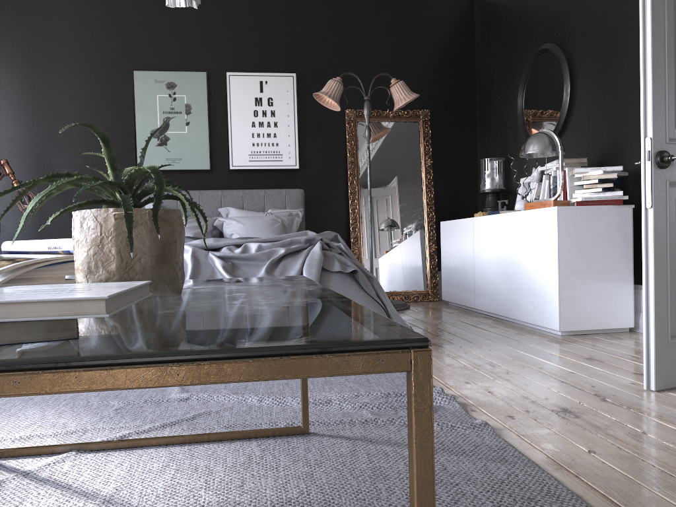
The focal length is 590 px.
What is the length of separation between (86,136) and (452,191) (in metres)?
4.09

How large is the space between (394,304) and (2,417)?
13.1ft

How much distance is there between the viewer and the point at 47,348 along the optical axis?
2.08 ft

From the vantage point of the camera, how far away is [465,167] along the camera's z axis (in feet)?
22.5

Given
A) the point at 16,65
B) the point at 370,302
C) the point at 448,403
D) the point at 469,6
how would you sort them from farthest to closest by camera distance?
the point at 469,6
the point at 16,65
the point at 370,302
the point at 448,403

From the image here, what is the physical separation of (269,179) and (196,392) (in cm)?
412

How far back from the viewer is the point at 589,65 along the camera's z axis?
181 inches

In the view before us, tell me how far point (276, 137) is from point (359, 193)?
111 cm

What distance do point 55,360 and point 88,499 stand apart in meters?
1.20

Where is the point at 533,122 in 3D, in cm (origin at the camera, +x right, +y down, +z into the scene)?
(183, -134, 548)

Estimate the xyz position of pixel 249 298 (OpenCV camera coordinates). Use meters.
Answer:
(-0.18, 0.07, 1.20)

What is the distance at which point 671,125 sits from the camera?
253cm

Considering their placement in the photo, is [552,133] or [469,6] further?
[469,6]

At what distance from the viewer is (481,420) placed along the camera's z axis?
6.91ft

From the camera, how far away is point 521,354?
11.2ft

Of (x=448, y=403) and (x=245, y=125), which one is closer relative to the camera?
(x=448, y=403)

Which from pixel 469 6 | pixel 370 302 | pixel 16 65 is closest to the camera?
pixel 370 302

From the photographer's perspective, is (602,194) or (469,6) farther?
(469,6)

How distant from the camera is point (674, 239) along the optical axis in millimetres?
2555

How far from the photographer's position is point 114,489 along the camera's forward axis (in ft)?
5.33

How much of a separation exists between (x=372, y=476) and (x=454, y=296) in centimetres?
441

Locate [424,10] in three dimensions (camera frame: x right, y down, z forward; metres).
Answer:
(1.00, -2.93, 6.73)

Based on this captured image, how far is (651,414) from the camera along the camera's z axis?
2191 mm
